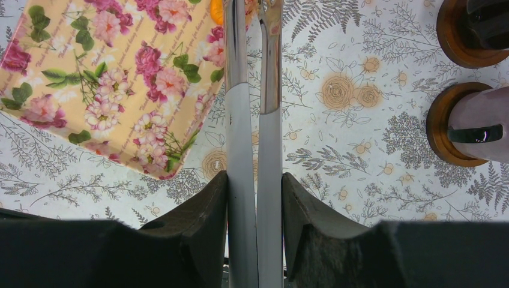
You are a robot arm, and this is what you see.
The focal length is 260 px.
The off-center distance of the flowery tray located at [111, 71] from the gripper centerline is 0.163 meters left.
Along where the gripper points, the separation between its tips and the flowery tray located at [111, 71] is 0.168 meters.
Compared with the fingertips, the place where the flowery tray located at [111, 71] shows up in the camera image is higher.
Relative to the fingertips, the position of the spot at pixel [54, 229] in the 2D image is lower.
